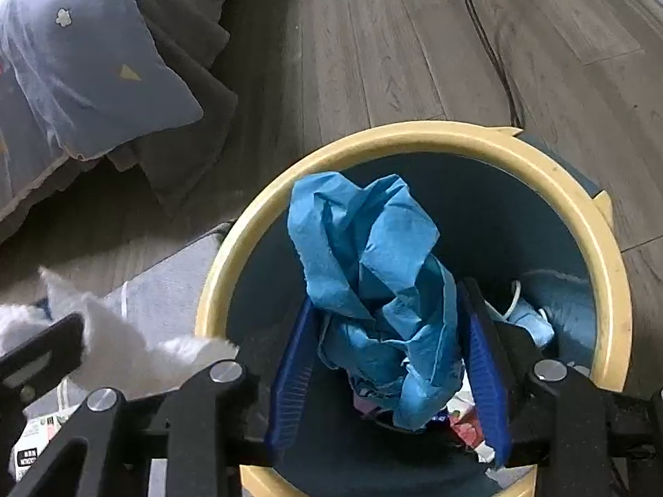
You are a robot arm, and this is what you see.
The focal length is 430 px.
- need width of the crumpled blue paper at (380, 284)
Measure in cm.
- 3.5 cm
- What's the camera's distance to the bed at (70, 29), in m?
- 0.440 m
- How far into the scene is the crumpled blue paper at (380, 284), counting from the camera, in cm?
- 10.1 cm
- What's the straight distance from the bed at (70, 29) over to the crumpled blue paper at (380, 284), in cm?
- 61.1 cm
